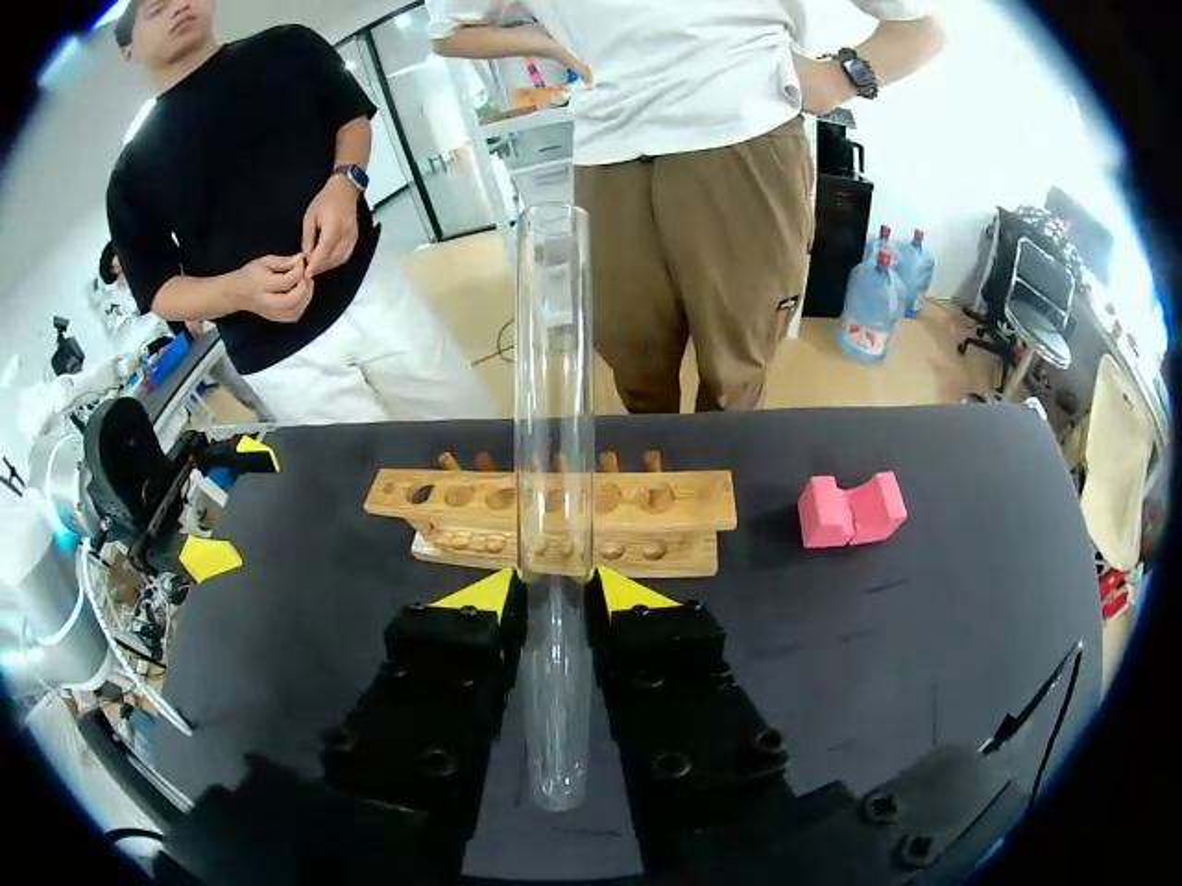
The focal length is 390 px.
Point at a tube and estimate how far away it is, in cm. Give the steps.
Pixel: (551, 392)
Opposite edges: (518, 507), (591, 507)
Apparent size = 591 − 518 = 73 px
Real size ≈ 1.9 cm
Distance = focal length × real size ÷ apparent size = 390 × 1.9 ÷ 73 = 10.2 cm
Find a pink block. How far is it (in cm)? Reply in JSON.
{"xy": [826, 521], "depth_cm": 22.1}
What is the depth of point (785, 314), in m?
0.554
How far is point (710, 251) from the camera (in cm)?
47.0
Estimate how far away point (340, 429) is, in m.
0.435
